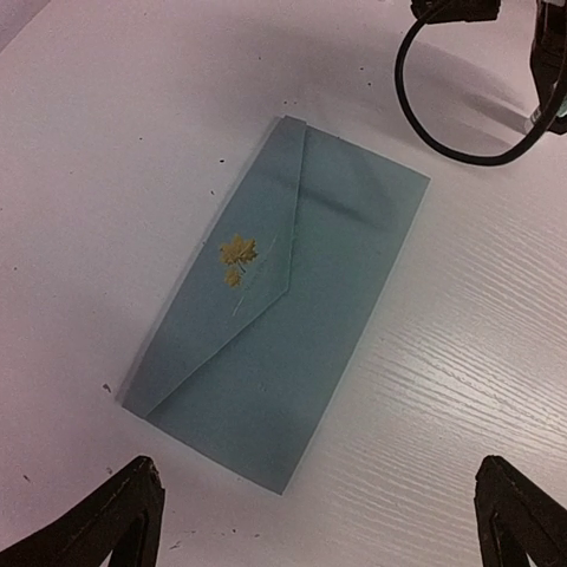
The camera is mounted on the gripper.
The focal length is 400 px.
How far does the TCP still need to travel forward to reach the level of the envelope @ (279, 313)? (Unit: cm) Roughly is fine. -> ~14 cm.
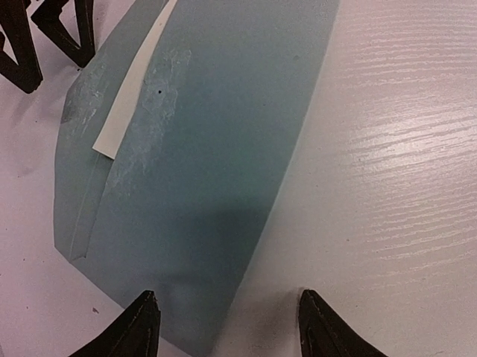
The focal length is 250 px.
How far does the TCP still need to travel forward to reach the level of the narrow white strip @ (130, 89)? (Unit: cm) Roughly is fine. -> ~9 cm.
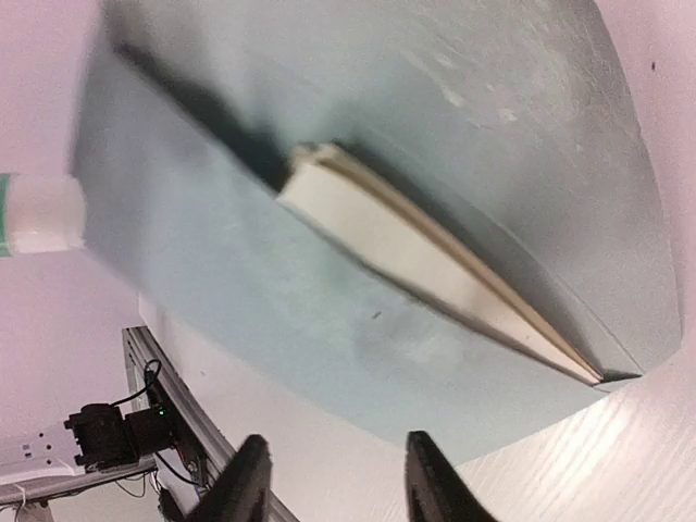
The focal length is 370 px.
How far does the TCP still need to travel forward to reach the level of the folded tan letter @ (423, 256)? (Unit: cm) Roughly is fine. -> ~8 cm.
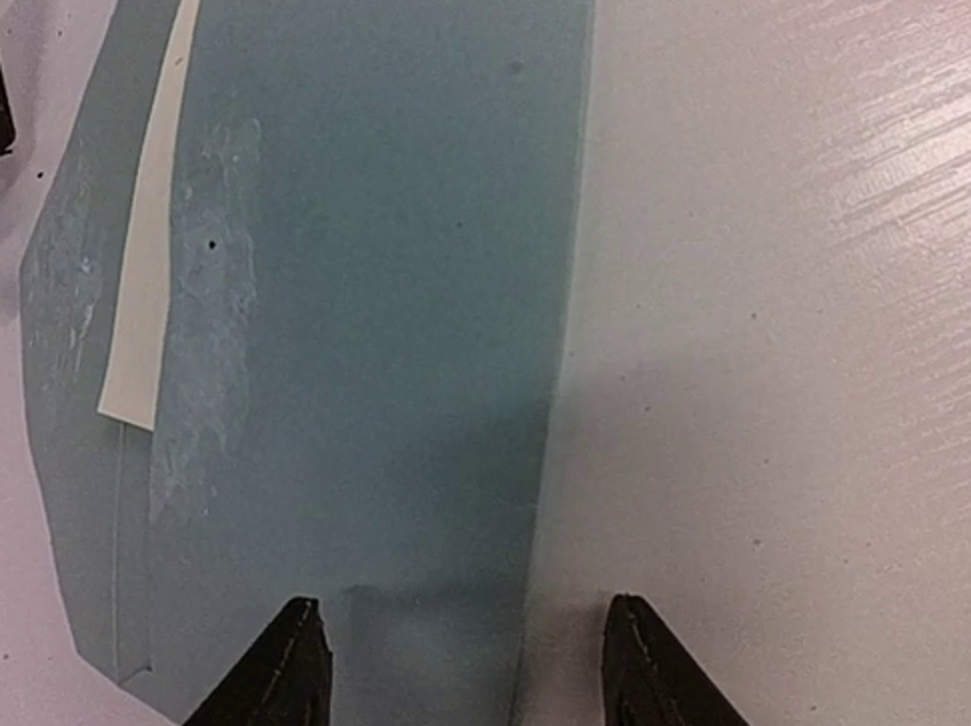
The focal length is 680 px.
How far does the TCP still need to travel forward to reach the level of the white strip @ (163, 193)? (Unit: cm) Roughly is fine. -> ~8 cm.
